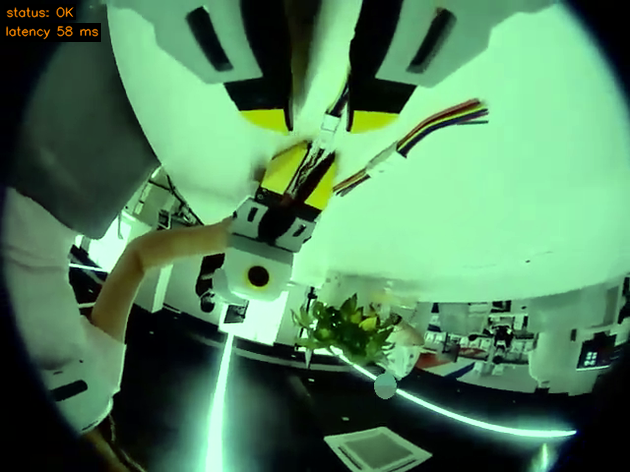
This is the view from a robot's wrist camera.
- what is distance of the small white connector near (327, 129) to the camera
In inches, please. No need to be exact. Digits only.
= 5
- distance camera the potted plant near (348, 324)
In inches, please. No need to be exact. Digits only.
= 24
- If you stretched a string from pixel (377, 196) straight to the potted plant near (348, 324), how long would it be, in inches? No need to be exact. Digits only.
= 21
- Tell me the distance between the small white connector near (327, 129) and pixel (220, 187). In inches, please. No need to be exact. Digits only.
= 8
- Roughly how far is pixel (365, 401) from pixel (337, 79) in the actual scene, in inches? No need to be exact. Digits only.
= 182
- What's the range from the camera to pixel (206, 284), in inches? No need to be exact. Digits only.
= 119
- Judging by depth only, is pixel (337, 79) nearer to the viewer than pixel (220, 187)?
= Yep
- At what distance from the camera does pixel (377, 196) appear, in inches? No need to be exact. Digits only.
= 8
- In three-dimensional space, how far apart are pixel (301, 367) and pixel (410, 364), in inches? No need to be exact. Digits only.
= 159
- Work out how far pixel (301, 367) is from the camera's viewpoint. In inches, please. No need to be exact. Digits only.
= 165
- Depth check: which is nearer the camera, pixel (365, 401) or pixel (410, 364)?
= pixel (410, 364)
